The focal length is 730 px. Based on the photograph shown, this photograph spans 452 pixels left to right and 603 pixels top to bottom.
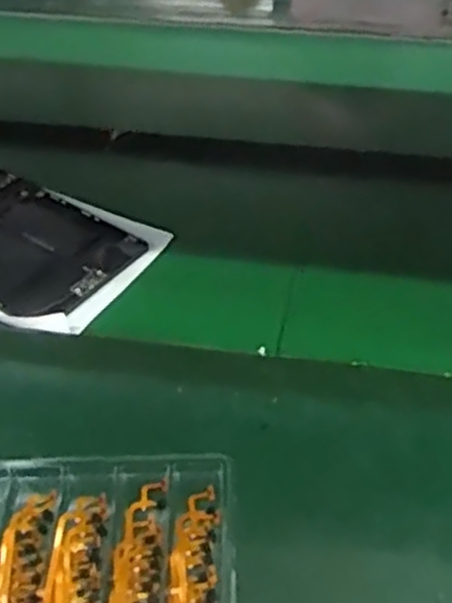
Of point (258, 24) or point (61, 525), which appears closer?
point (61, 525)

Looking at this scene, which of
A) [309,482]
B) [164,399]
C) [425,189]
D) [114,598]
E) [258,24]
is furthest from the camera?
[258,24]

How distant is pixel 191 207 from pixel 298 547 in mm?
428

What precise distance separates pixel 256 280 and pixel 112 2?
29.25 inches

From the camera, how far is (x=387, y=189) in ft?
2.724

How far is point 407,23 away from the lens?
118.1cm

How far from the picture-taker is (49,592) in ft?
1.712

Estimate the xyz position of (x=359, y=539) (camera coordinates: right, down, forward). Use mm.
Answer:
(101, 179, 537)

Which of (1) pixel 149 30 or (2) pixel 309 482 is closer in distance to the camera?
(2) pixel 309 482

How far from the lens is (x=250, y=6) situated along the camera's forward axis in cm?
124.7

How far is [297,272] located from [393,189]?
0.176m

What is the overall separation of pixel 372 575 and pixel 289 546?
2.54 inches

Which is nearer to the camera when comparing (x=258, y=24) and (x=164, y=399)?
(x=164, y=399)

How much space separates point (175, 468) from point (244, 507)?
6.5 cm

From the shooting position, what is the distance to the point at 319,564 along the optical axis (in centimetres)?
52.7

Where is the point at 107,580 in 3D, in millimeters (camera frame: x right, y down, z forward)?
(-86, 203, 528)

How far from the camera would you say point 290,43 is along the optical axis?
1155mm

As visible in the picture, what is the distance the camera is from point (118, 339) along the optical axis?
690 millimetres

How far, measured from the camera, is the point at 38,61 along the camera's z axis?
1.216 m

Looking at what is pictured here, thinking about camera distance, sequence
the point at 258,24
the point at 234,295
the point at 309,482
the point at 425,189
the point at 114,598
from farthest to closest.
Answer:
the point at 258,24, the point at 425,189, the point at 234,295, the point at 309,482, the point at 114,598

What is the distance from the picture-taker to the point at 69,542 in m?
0.546

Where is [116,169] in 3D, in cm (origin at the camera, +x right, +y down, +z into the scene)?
(-13.0, -15.7, 90.0)

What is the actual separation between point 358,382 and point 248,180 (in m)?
0.328
